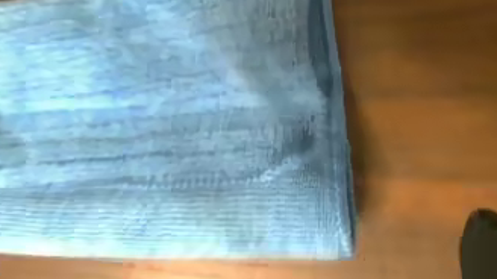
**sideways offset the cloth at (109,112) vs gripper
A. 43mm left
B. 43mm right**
A

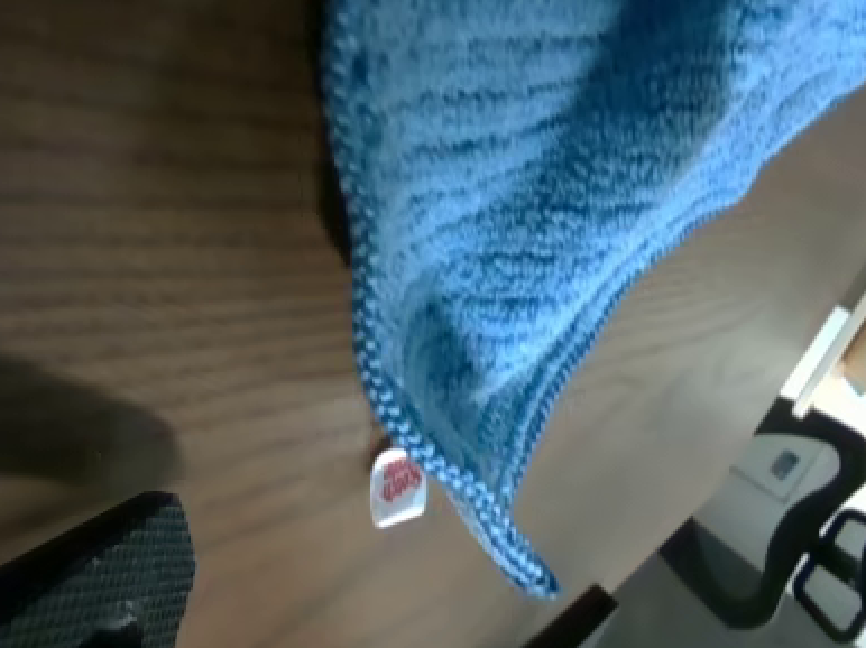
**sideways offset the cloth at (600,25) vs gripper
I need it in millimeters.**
14mm right

